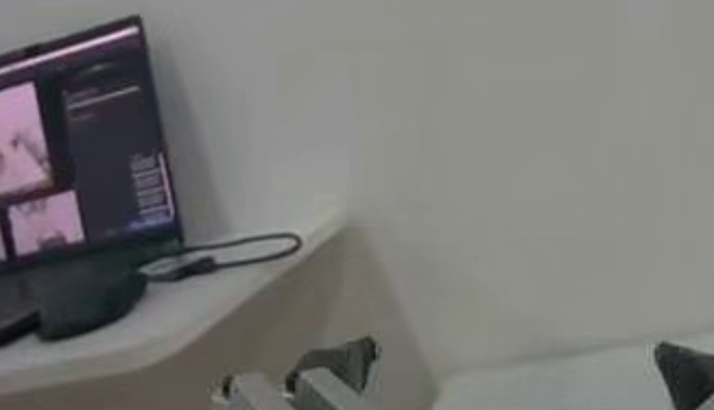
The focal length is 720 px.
[INFO] depth to the point at (413, 55): 0.738 meters
[INFO] the point at (9, 51) z-depth: 0.915 meters
[INFO] d(the laptop at (29, 177), the point at (573, 129)): 0.618 meters
